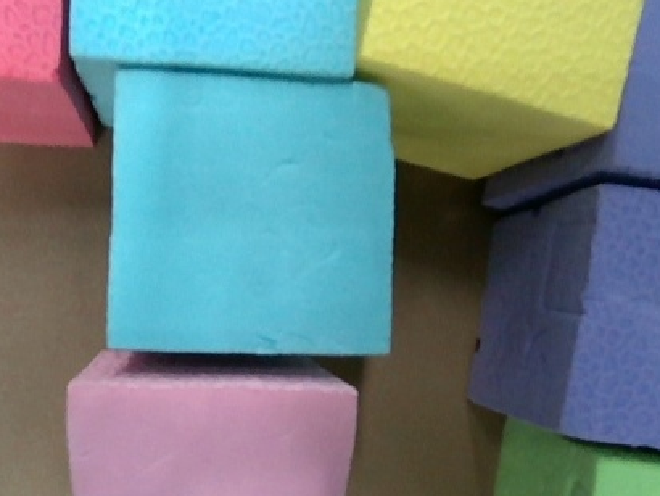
**Question:** I'm curious how wide the blue block @ (251,240) is. Use cm. A rough figure will do.
**Answer:** roughly 6 cm

**Question:** How far from the lilac block @ (620,332) is the blue block @ (251,240)? Use cm. A rough figure will do.
**Answer:** roughly 9 cm

